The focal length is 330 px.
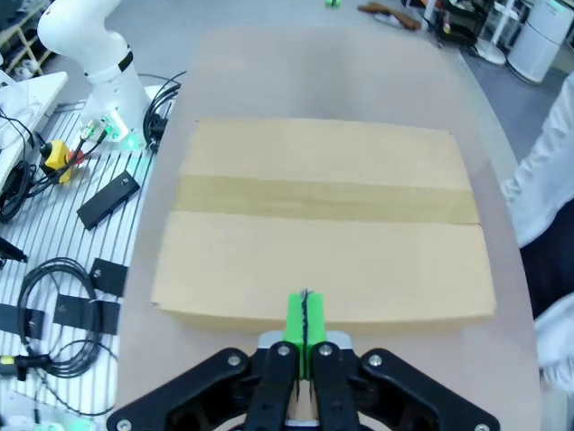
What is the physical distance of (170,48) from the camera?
216.8cm

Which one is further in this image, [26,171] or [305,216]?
[26,171]

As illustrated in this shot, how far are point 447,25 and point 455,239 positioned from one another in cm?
272.2

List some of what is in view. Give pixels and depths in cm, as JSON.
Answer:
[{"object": "box", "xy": [323, 224], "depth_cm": 33.0}]

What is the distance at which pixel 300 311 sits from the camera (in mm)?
129

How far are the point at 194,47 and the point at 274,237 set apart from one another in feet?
7.710

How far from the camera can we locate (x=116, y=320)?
50.1 centimetres

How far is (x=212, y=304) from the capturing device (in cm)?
28.7

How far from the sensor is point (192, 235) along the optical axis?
0.320m

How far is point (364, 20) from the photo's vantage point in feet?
7.927

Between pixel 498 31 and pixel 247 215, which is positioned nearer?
pixel 247 215

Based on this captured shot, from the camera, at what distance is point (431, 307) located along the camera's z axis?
0.944 feet

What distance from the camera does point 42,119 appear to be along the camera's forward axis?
0.732 metres

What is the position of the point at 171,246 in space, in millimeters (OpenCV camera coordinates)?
(-117, 31, 312)

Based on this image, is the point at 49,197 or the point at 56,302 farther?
the point at 49,197

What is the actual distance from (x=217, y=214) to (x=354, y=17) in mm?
2808

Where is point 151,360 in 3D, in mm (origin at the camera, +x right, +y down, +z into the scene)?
(-170, 181, 351)

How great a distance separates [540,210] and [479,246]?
28.8cm
